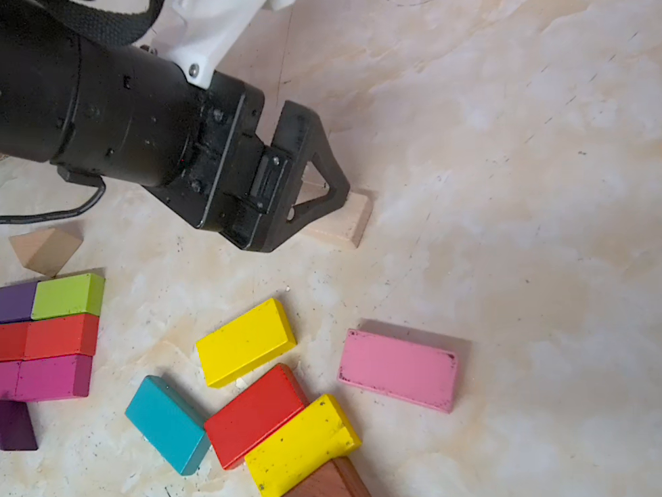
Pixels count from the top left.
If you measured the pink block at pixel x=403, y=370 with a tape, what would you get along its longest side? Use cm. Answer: 6.2
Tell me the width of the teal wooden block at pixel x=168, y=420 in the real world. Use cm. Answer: 3.5
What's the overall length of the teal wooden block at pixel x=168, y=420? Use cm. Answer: 6.3
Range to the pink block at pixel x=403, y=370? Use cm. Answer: 24.7
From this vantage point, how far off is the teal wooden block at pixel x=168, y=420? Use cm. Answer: 29.4
